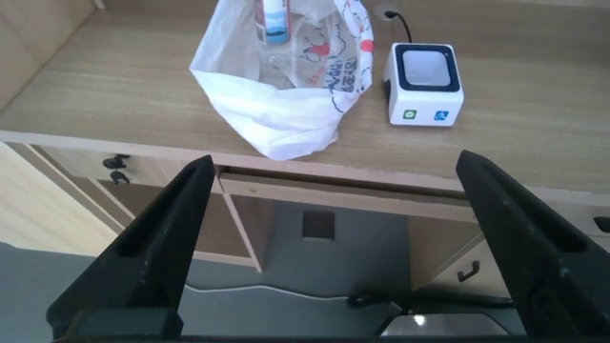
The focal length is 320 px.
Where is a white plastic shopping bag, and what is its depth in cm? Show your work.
Location: (287, 105)
Opposite edges: (196, 80), (371, 80)
Size in the image = 371 - 196 = 175 px
Physical size: about 23.3 cm
Depth = focal length * physical size / size in the image = 320 * 23.3 / 175 = 42.6 cm
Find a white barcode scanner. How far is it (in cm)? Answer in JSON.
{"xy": [425, 85], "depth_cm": 43.6}
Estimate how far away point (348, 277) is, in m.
1.057
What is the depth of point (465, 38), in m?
0.602
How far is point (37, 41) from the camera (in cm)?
52.4
